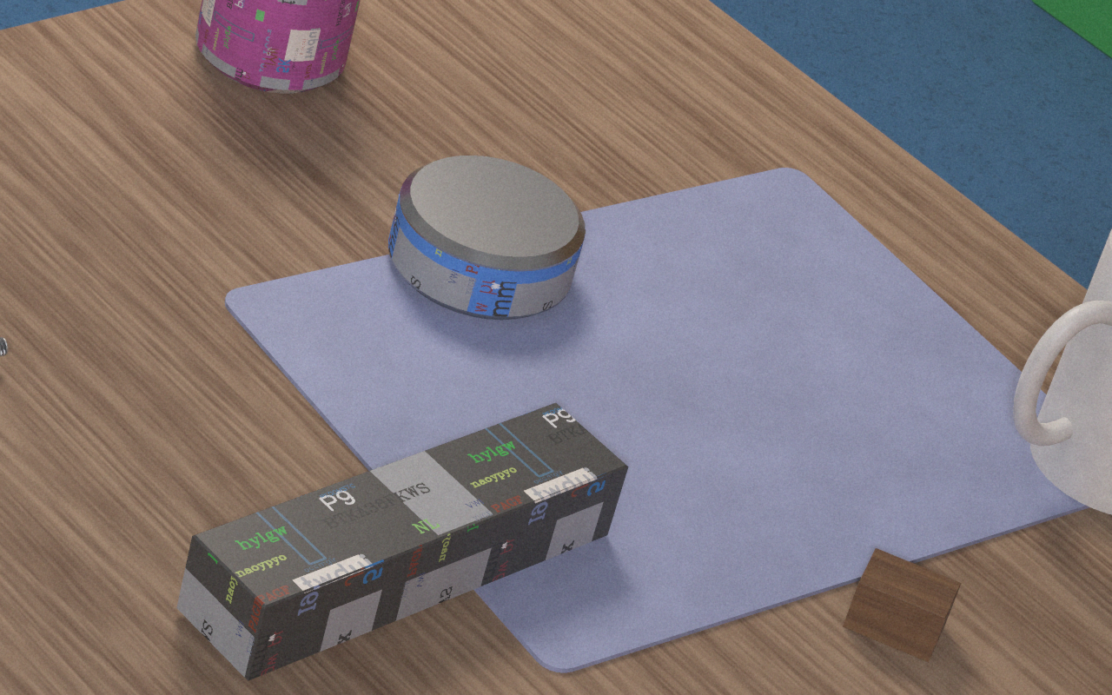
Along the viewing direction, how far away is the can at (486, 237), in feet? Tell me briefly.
Estimated at 5 ft.
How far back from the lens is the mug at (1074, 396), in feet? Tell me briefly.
About 5 ft from the camera.
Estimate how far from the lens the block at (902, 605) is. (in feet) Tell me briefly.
5 ft.
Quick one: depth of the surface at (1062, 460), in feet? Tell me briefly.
It's 5 ft away.
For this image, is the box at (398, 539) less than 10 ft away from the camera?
Yes.
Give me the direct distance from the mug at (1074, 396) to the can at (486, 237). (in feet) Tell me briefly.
The distance is about 1 ft.
